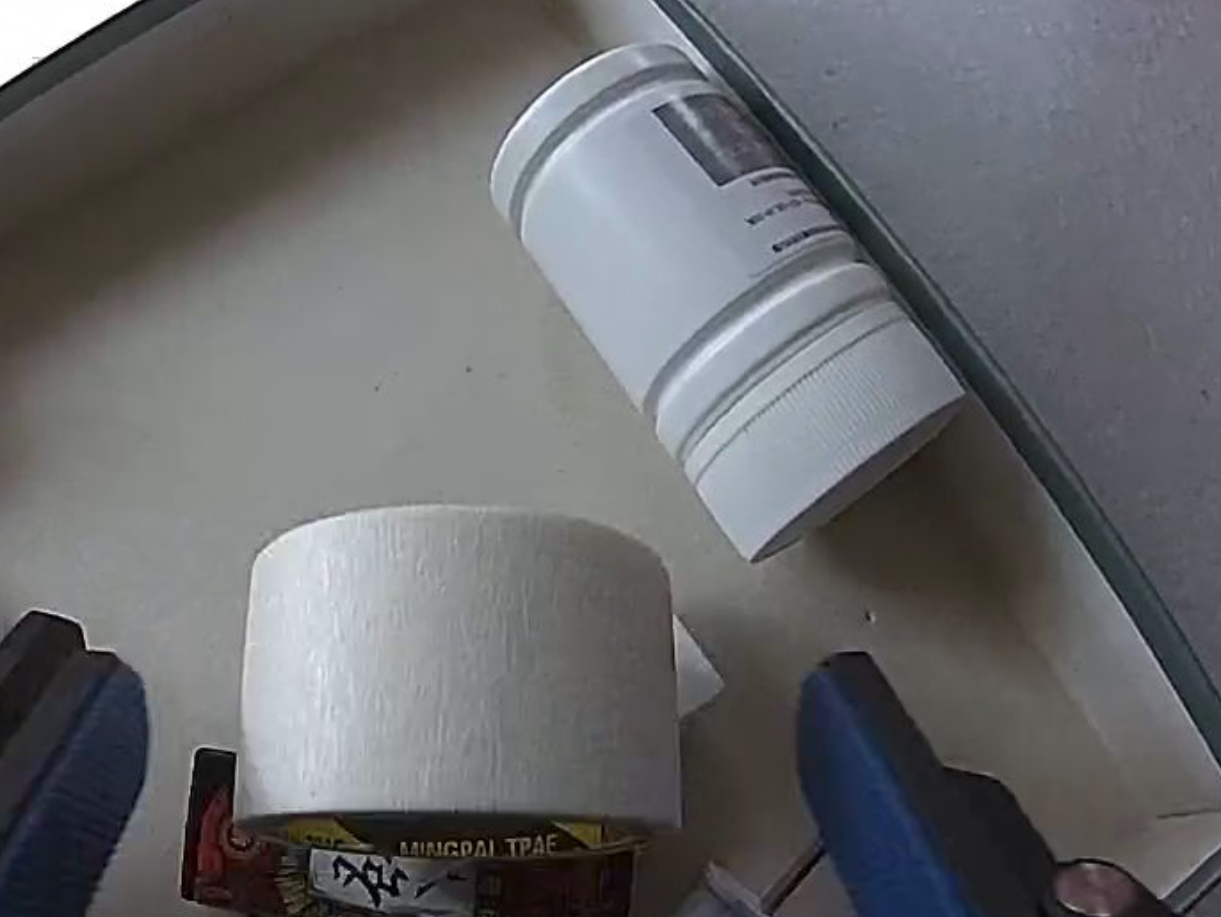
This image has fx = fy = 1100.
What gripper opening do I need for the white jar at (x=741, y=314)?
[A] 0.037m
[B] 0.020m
A

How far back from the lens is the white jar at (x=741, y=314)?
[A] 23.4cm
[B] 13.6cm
B

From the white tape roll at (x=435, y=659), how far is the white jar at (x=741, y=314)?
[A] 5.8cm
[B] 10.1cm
A

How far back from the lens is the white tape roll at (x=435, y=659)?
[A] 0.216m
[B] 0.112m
B

